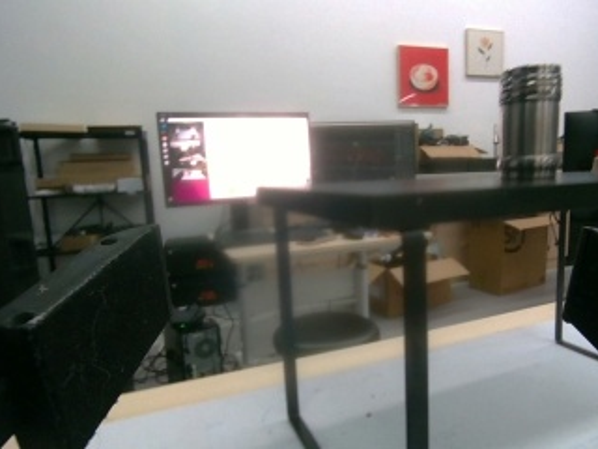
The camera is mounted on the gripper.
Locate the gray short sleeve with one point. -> This photo doesn't show any gray short sleeve.
Which is closer: the surface at x=30, y=90, the lit monitor? -> The nearer one is the lit monitor.
Estimate depth: the cup. A rough figure will do. -> Around 0.3 m.
How far is the surface at x=137, y=406 from the surface at x=526, y=260? A rough figure will do. -> Approximately 2.8 m.
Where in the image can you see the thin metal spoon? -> I can't see the thin metal spoon here.
How far does the dark tabletop near x=490, y=191 lie from the point of view of this shot? A rough figure will do. -> 0.2 m, roughly.
